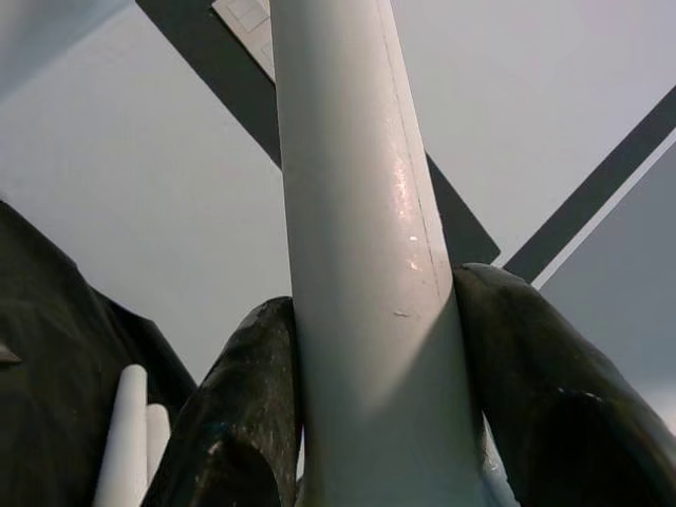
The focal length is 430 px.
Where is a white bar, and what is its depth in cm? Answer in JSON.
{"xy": [388, 432], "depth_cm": 7.4}
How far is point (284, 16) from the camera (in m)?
0.112
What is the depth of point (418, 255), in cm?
8.4
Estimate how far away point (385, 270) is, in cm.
8.2
